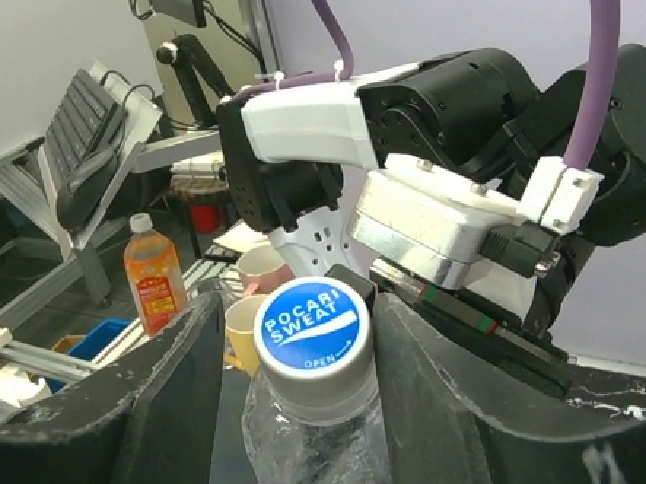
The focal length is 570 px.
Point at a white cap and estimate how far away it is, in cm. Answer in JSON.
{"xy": [312, 337], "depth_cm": 13.6}
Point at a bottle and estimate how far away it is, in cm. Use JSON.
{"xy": [150, 257], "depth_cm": 85.7}
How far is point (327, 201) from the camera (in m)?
0.516
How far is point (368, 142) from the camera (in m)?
0.333
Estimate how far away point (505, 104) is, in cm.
28.8
